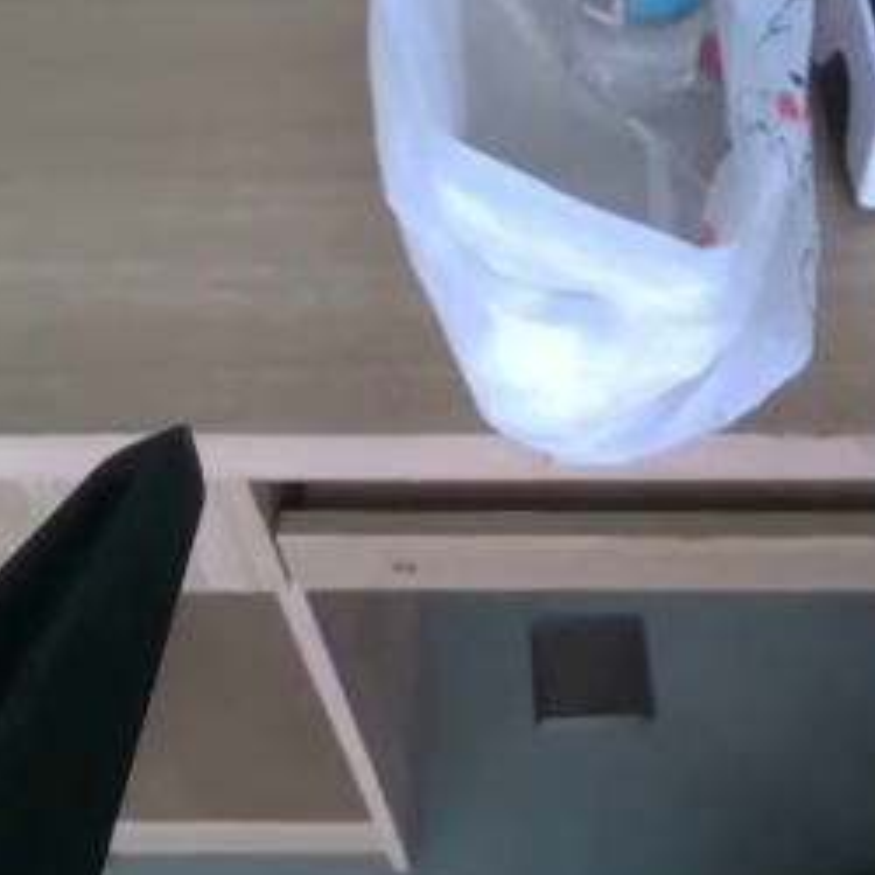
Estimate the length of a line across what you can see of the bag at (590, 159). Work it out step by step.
Physical size ~ 13.5 cm
Edge pixels: (379, 162), (809, 157)
Apparent size = sqrt((809 - 379)**2 + (162 - 157)**2) = 430 px
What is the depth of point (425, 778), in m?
1.06
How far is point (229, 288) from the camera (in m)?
0.45
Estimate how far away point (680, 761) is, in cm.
107.5
